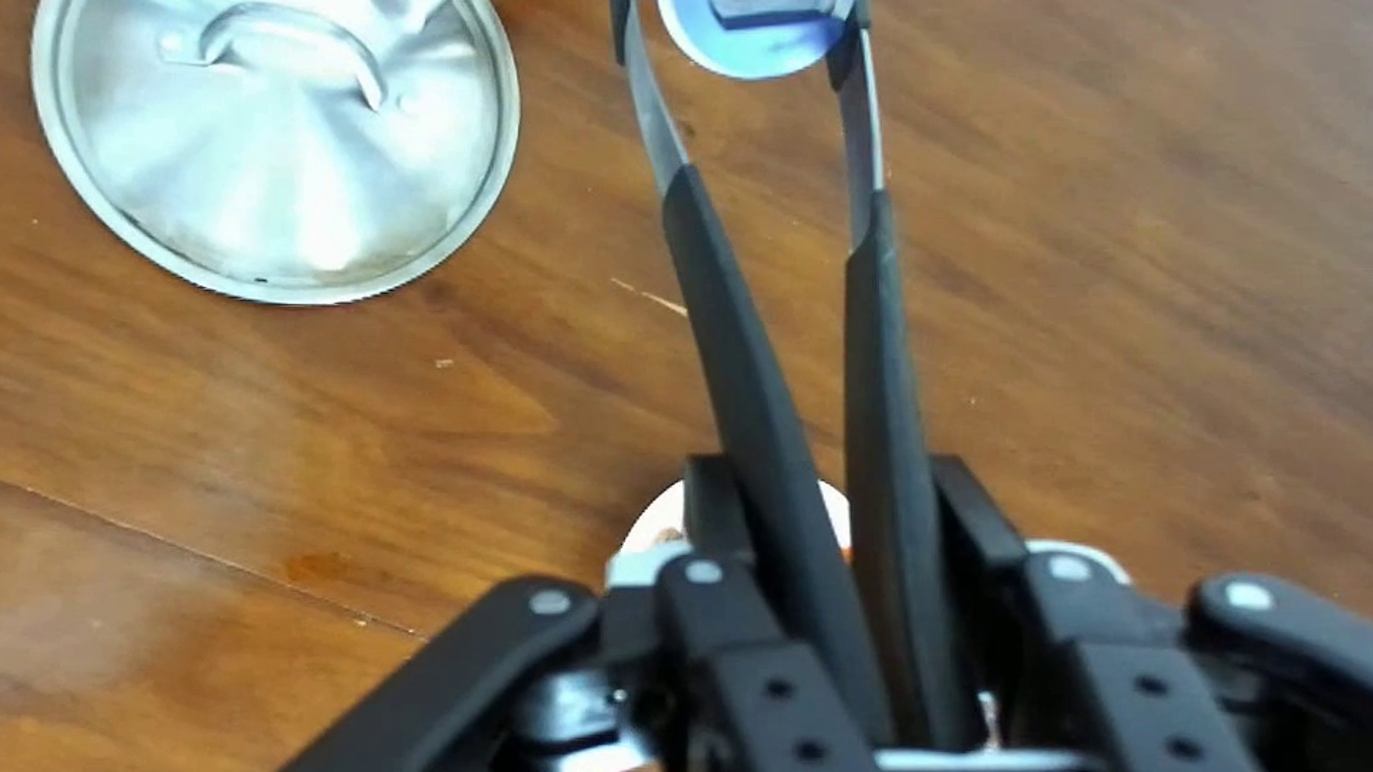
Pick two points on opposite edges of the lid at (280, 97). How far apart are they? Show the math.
Actual span: about 19.3 cm
Endpoints: (36, 97), (517, 97)
Span in pixels = 517 - 36 = 481 px
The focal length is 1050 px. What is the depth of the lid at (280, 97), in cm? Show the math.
Depth = focal length * actual span / span in pixels = 1050 * 19.3 / 481 = 42.1 cm
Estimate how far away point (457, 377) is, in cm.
45.4
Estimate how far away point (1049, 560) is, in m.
0.129
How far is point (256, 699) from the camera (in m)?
0.409
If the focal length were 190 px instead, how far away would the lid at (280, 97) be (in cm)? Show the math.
Depth = focal length * actual span / span in pixels = 190 * 19.3 / 481 = 7.6 cm
